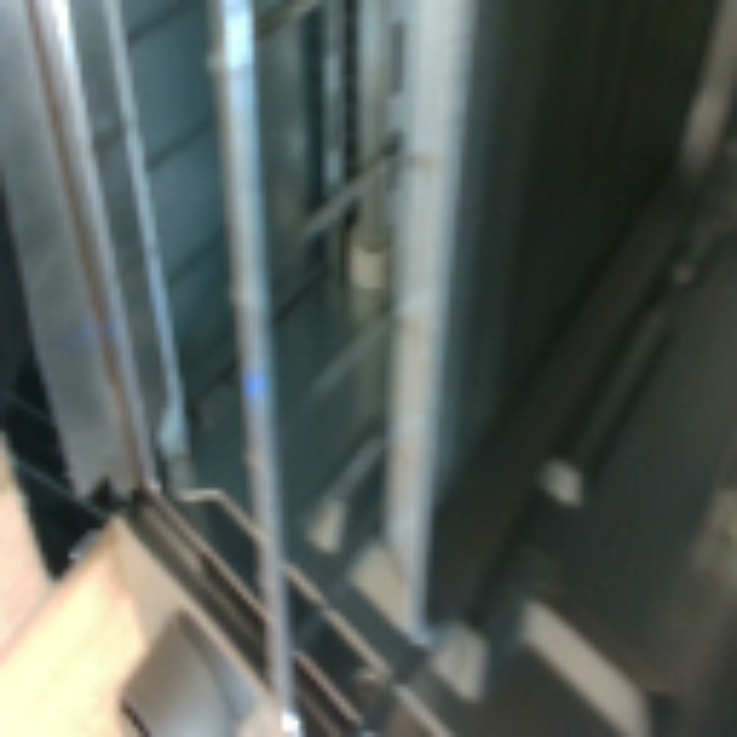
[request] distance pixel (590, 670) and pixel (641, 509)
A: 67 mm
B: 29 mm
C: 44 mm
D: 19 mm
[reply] C
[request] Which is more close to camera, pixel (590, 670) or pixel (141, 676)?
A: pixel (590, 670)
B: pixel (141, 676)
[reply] A
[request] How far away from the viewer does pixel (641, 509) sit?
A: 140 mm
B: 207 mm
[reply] B
